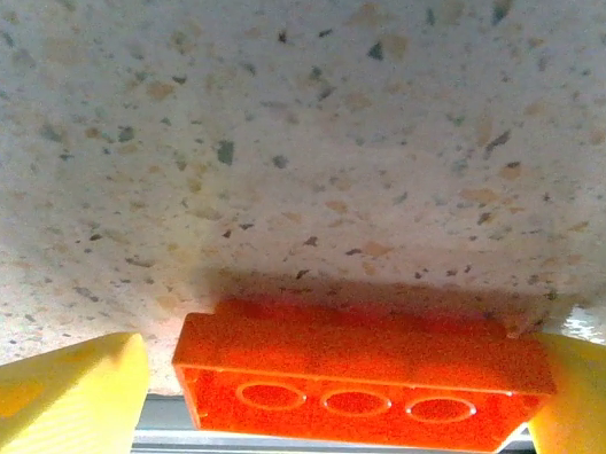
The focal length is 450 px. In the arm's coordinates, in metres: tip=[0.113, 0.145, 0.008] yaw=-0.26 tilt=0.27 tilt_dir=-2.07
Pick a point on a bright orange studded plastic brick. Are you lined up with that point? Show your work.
Bright orange studded plastic brick: at (274, 369)
Going straight down, the gripper lands at: (330, 354)
Error right in the image ≈ -0.008 m
Error up in the image ≈ 0.019 m, ignoring height (the point only appears below the landing spot because of the viewpoint)
Image right, in the arm's axes = (cos(yaw), sin(yaw)) = (cos(-0.26), sin(-0.26)) = (0.966, -0.257)
Image up, in the arm's axes = (-sin(yaw), cos(yaw)) = (0.257, 0.966)
Move = error right · image right + error up · image up = -0.008 · (0.966, -0.257) + 0.019 · (0.257, 0.966) = (-0.003, 0.020) m
New position = tip + move = (0.113, 0.145) + (-0.003, 0.020) = (0.110, 0.165) m
Length of the move = √((-0.003)² + 0.020²) = 0.02022 m
Lined up (within 0.02 m)? 0.02022 ≥ 0.02, so no
